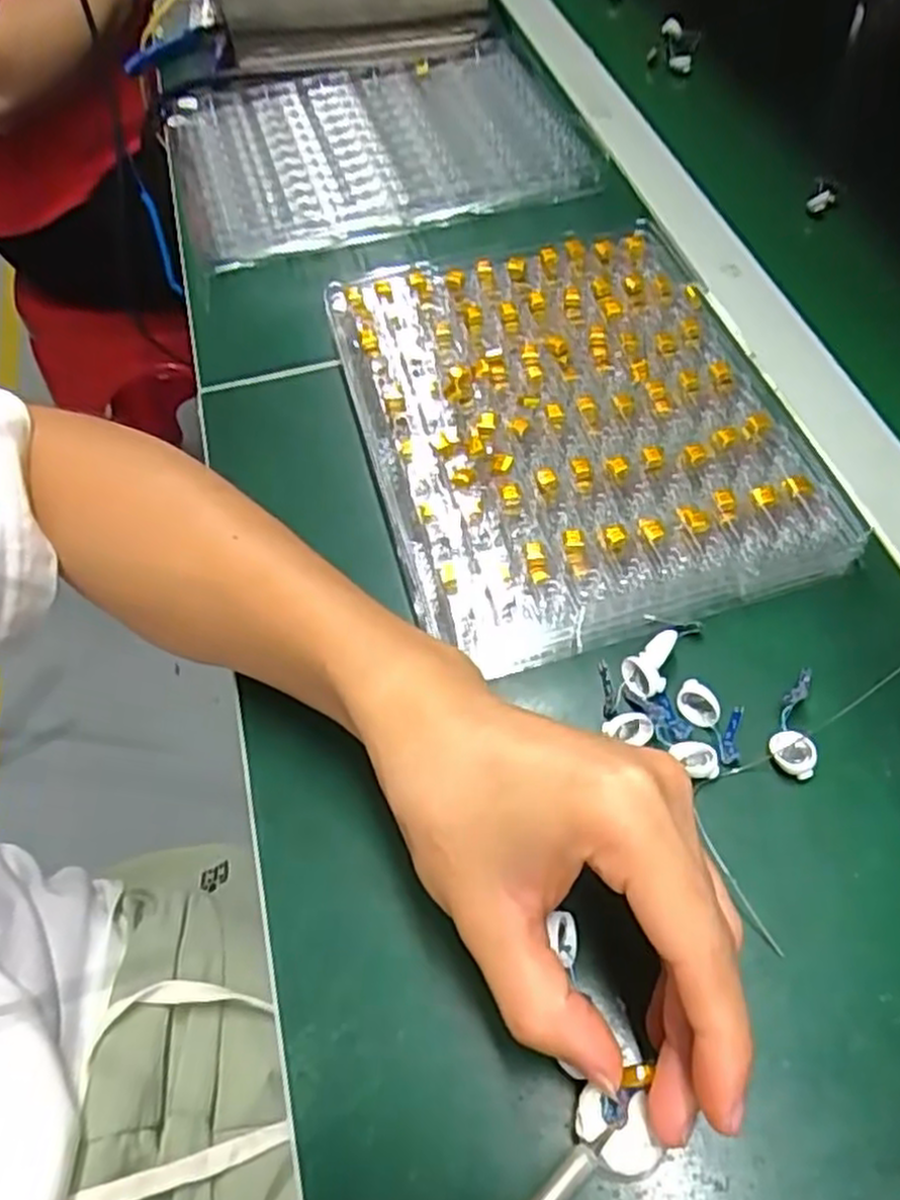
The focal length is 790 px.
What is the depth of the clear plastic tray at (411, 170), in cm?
54.1
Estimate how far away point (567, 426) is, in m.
0.378
